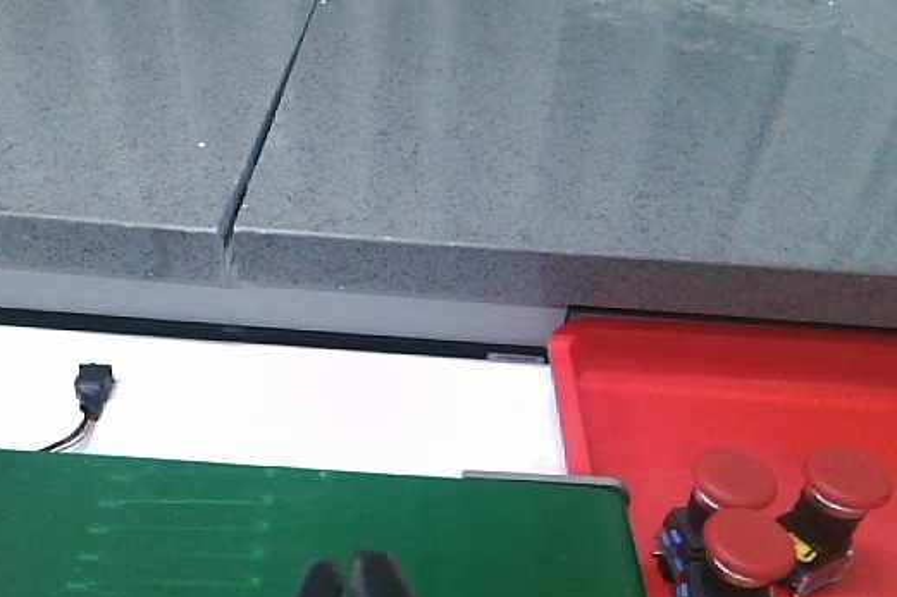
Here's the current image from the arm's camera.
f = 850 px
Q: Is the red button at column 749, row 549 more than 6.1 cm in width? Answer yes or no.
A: No
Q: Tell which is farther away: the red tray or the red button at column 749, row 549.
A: The red tray
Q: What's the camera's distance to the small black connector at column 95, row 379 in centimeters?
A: 53.7 cm
